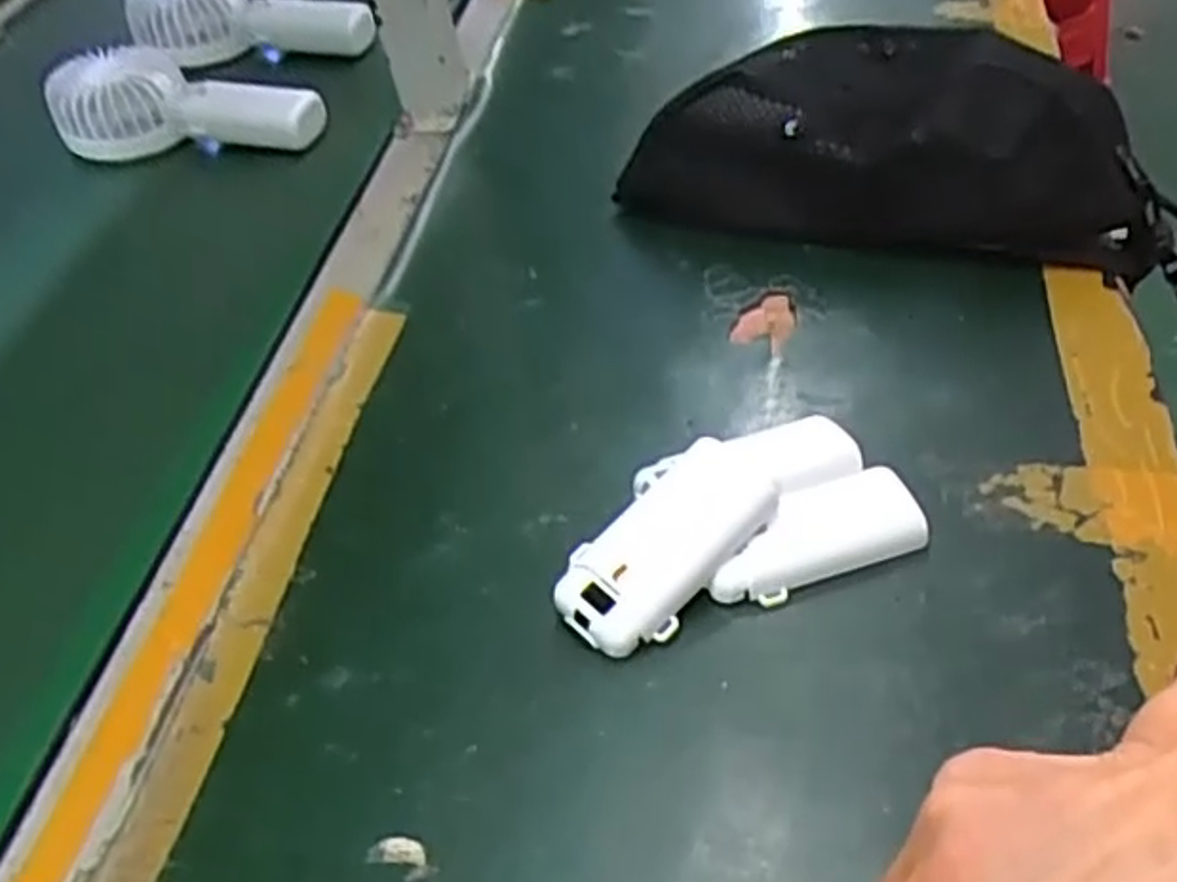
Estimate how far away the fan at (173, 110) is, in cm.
72.5
